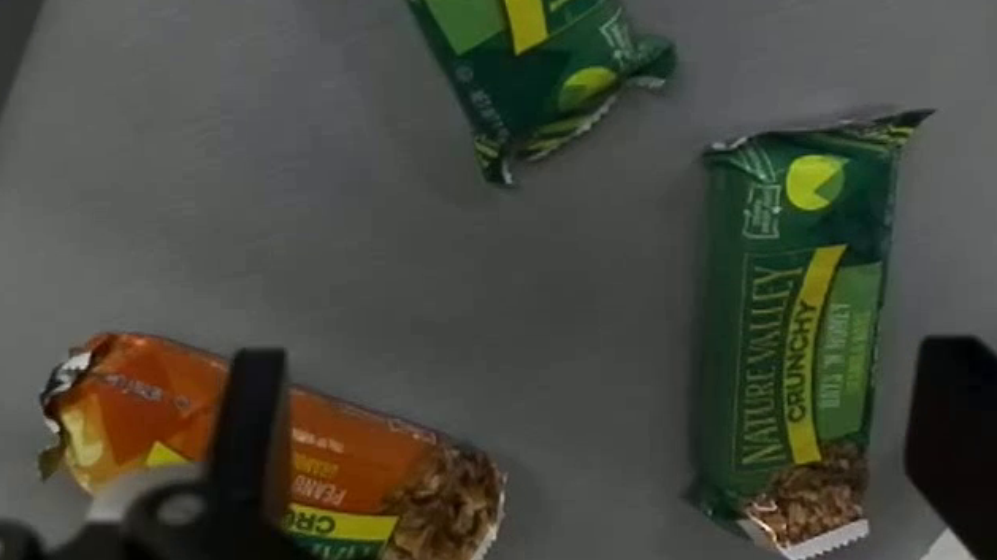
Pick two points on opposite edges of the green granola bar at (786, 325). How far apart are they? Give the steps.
Actual size ≈ 4.3 cm
Edges: (705, 314), (878, 339)
Size in pixels = √((878 − 705)² + (339 − 314)²) = 175 px
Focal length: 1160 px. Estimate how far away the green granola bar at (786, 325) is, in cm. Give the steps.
Depth = focal length × actual size / size in pixels = 1160 × 4.3 / 175 = 28.5 cm
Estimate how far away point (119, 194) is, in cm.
28.0
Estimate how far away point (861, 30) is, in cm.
28.0
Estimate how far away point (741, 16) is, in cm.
27.6
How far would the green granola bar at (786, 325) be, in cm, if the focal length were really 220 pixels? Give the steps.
Depth = focal length × actual size / size in pixels = 220 × 4.3 / 175 = 5.4 cm
